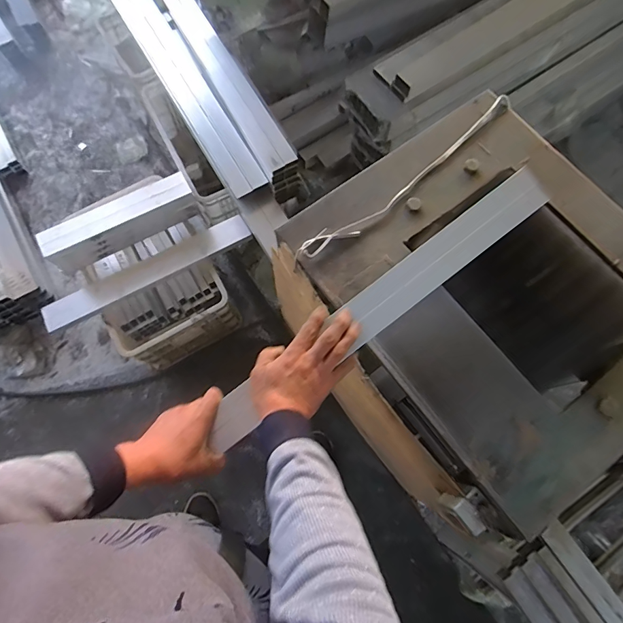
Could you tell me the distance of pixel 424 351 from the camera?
2.067 ft

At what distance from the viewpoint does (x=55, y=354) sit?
138.9 centimetres

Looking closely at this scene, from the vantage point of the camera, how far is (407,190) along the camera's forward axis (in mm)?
707

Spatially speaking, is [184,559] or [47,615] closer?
[47,615]

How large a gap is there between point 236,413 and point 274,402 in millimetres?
84

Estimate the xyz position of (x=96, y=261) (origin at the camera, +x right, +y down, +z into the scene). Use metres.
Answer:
(-0.651, -0.151, 1.238)

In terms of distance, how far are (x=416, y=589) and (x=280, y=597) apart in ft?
3.399

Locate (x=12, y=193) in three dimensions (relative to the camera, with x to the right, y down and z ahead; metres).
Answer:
(-1.131, -0.446, 1.551)

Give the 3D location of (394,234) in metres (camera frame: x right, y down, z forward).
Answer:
(0.138, -0.128, 0.684)

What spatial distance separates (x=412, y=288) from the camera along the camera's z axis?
0.579 metres

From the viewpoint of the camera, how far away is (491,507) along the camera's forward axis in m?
0.589

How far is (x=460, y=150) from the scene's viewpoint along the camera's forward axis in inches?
28.62

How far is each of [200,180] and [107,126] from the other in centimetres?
51.7

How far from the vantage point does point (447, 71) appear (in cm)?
111.4

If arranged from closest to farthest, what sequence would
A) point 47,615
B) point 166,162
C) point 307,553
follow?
1. point 47,615
2. point 307,553
3. point 166,162

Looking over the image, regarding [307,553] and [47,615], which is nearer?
[47,615]

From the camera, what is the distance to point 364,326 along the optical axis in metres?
0.573

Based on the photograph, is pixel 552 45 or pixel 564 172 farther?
pixel 552 45

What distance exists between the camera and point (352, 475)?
1276 millimetres

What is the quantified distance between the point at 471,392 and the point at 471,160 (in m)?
0.404

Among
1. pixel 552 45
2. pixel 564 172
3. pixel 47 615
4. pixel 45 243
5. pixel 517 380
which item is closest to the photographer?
pixel 47 615

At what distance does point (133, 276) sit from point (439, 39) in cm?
105.9

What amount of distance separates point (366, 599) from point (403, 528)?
3.323 feet
